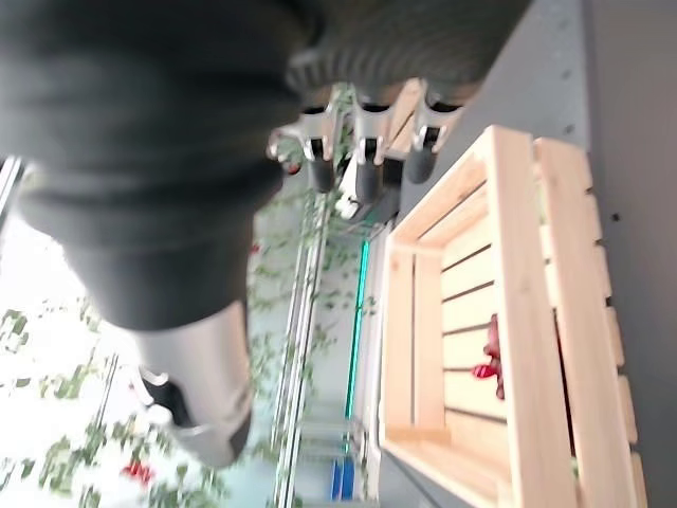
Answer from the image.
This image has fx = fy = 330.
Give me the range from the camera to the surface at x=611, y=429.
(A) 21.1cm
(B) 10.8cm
(A)
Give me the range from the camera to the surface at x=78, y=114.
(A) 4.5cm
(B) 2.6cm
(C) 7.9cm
(A)
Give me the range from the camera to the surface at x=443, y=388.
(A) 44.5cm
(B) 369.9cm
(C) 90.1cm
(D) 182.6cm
(A)
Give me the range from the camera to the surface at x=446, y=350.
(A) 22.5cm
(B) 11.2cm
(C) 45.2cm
(C)
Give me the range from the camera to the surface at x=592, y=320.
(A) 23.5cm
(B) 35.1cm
(A)
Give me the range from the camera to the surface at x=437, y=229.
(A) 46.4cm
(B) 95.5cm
(A)
